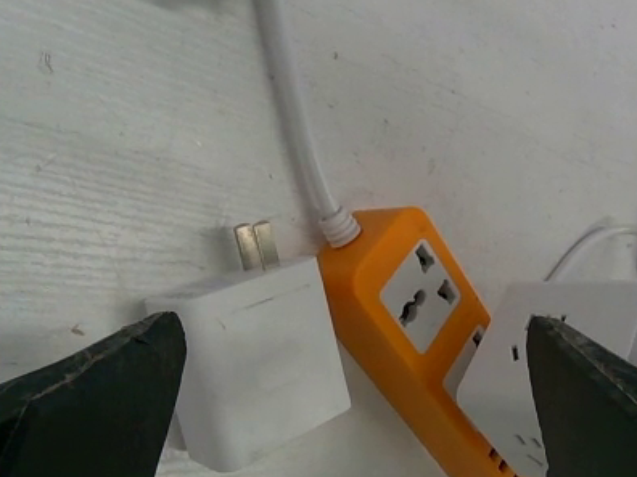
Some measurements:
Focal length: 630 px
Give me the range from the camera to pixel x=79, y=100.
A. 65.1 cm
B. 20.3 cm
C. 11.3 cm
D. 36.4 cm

B

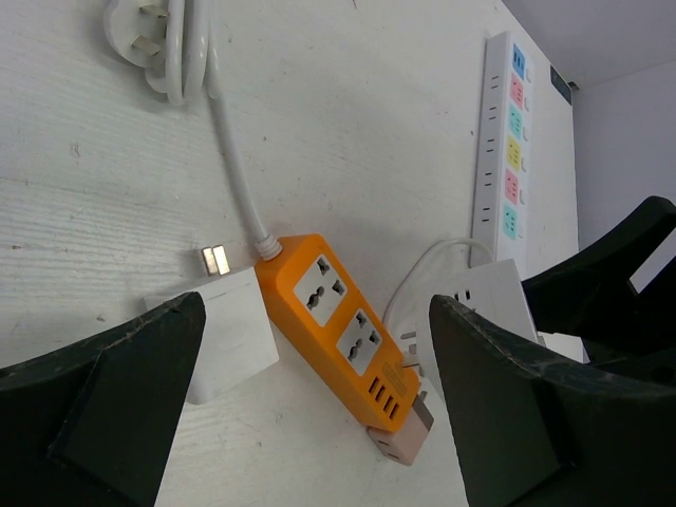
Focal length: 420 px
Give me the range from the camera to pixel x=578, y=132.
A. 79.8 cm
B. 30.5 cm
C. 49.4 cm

A

